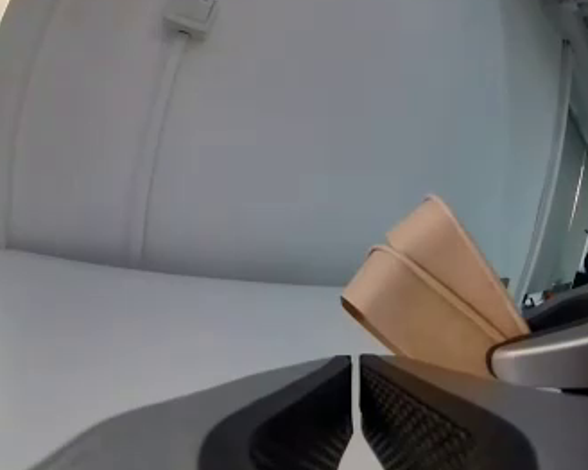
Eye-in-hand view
[INFO] measured depth of the container at (429, 295): 13.1 cm.
[INFO] the container at (429, 295)–the point at (228, 33) distance: 59.5 cm.
[INFO] the point at (253, 248) observed depth: 61.2 cm.
[INFO] the point at (135, 287) depth: 42.5 cm.
[INFO] Distance (the point at (113, 271), the point at (253, 248)): 28.3 cm.
[INFO] sensor-to-point at (164, 289) distance: 44.4 cm.
[INFO] lens-to-point at (536, 180) distance: 117.1 cm.
